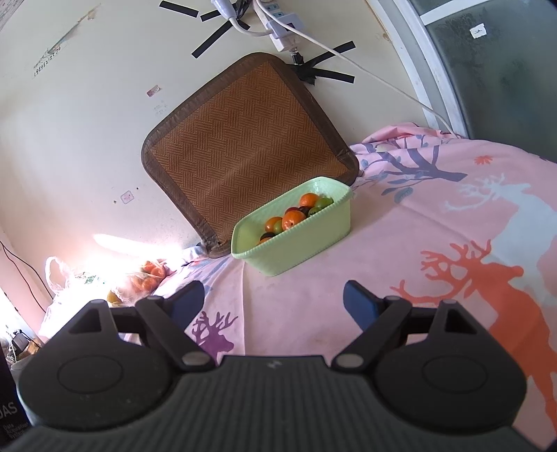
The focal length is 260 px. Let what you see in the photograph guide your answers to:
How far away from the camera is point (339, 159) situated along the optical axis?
54.3 cm

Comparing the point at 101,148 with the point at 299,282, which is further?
the point at 101,148

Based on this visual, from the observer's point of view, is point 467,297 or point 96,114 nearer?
point 467,297

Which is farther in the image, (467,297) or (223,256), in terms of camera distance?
(223,256)

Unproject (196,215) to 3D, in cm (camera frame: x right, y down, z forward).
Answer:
(-17.8, -2.0, 58.4)

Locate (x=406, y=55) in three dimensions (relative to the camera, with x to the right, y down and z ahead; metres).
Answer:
(0.315, -0.397, 0.456)

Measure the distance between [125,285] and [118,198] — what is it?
0.715 feet

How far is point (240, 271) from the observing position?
15.83 inches

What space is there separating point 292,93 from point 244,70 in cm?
11.3

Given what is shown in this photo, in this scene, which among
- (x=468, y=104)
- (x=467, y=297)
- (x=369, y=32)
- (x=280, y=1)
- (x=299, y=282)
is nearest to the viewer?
(x=467, y=297)

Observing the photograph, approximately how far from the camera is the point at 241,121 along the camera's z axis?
513 millimetres

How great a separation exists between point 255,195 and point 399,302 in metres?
0.497

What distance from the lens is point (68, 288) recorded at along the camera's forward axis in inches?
18.38

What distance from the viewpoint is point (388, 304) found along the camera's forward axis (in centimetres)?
9.0

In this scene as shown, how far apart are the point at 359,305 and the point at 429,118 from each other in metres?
0.625

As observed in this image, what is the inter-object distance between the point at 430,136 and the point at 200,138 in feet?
1.612

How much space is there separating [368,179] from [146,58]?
21.85 inches

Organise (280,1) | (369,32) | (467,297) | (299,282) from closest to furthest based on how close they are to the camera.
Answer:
1. (467,297)
2. (299,282)
3. (280,1)
4. (369,32)

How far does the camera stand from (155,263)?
0.603 metres

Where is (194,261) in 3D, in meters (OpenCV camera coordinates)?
(-0.183, 0.088, 0.584)

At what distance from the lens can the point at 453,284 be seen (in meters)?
0.172

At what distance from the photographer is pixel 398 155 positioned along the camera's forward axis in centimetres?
44.7

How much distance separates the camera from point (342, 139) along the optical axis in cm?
53.4
